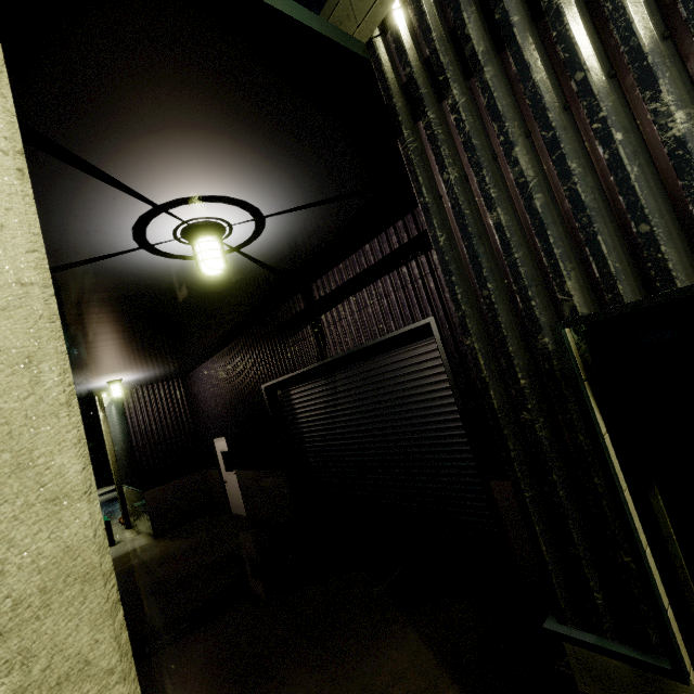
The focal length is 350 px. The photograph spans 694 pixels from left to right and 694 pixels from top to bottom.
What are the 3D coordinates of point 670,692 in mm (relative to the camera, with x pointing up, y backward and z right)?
(-1476, -1483, 1384)

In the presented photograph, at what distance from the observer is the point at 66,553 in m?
0.78

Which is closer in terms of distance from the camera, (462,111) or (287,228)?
(462,111)

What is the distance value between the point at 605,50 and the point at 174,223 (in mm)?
3177

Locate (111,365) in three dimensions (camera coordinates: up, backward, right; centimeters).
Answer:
(-43, -778, -529)

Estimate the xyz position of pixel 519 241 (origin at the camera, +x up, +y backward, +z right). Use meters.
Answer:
(0.50, -1.65, 0.82)

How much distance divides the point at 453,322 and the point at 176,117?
10.9 ft

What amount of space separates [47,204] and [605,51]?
3363 millimetres

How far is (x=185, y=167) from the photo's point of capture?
254 centimetres

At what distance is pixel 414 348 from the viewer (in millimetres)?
5078

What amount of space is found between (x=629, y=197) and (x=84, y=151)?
292cm

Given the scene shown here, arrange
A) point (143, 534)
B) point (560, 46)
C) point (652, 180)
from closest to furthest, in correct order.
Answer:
point (652, 180), point (560, 46), point (143, 534)

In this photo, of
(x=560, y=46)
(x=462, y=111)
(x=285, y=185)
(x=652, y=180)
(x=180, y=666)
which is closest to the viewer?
(x=652, y=180)

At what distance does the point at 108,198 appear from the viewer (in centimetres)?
263

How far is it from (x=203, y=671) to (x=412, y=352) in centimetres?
503

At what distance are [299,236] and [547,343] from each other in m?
3.25

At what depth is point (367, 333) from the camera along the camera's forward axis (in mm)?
5352

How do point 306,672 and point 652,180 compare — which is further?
point 306,672

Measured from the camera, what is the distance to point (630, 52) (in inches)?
50.1

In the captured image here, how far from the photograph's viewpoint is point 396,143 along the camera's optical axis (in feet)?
9.78

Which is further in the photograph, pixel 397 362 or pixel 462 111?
pixel 397 362

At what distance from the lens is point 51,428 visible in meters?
0.82

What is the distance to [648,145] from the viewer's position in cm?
127
